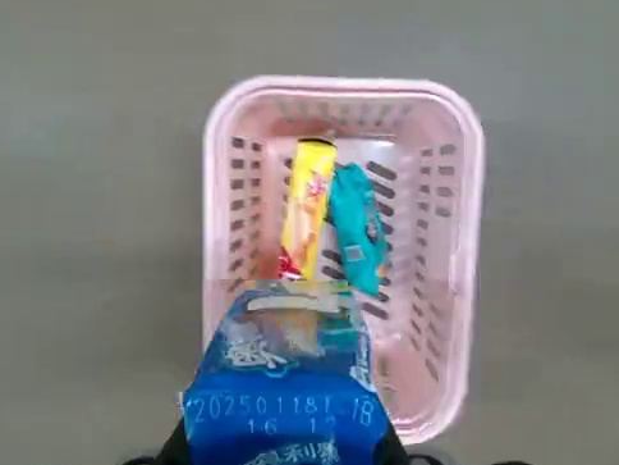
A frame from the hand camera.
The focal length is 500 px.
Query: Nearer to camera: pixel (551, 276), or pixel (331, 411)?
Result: pixel (331, 411)
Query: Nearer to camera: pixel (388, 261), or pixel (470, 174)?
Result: pixel (470, 174)
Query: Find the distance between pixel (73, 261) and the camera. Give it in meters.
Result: approximately 0.531 m
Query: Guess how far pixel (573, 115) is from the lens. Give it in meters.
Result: approximately 0.489 m
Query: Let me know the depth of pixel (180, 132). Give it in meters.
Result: approximately 0.509 m
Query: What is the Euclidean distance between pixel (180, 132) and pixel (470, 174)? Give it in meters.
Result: approximately 0.298 m
